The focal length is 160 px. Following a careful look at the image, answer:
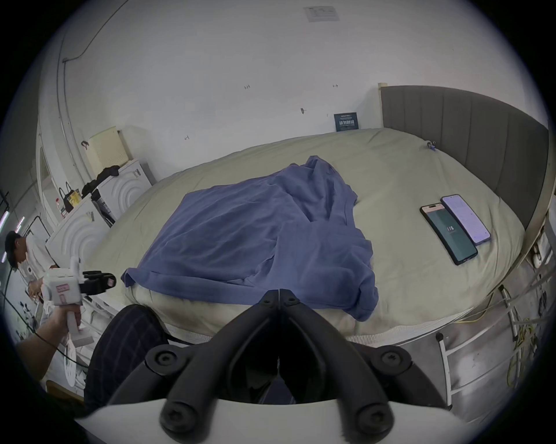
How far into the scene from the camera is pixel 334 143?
0.716m

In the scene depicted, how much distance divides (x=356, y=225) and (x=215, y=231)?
329 millimetres

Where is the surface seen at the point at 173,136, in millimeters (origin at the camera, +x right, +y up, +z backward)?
(-934, 769, -1138)

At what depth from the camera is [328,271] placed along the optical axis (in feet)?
0.727

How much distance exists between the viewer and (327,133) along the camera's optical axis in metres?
1.068

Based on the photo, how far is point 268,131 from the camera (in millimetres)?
1110

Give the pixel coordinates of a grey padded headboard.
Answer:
(469,131)

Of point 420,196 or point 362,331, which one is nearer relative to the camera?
point 362,331

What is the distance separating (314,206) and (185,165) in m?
1.441

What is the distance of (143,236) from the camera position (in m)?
0.519

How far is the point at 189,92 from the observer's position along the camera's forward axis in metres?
0.900

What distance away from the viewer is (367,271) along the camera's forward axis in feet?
0.617

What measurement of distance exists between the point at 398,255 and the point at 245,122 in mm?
1250

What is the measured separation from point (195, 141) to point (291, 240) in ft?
4.411

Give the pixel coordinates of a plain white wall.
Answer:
[211,75]

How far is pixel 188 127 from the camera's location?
1.094 meters

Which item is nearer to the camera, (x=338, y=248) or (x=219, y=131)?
(x=338, y=248)

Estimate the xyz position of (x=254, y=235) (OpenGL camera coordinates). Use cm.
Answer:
(-5.1, -2.9, -35.4)

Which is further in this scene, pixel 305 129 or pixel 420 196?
pixel 305 129
